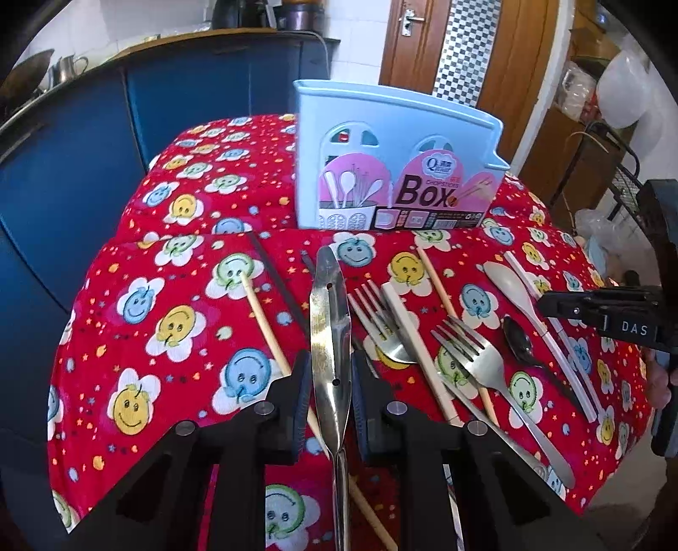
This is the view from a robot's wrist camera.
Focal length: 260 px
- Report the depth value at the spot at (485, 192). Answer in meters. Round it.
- ~0.20 meters
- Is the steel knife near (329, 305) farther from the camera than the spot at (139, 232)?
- no
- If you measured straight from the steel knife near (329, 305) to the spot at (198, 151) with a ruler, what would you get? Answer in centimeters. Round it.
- ~30 centimeters
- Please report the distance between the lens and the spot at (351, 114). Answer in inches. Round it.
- ~5 inches
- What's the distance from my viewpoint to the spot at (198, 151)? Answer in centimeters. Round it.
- ~28 centimeters
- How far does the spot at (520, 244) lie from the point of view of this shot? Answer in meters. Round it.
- ~0.22 meters
